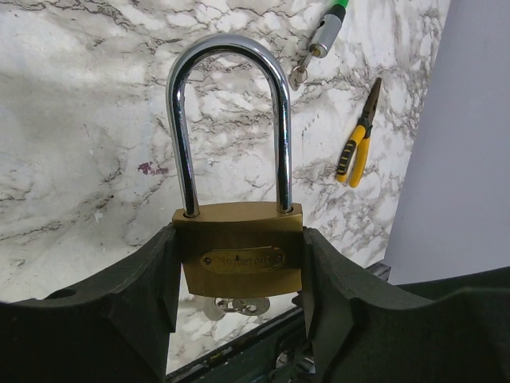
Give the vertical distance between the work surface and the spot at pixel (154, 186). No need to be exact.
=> 0 millimetres
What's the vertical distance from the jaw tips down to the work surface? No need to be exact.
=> 119 millimetres
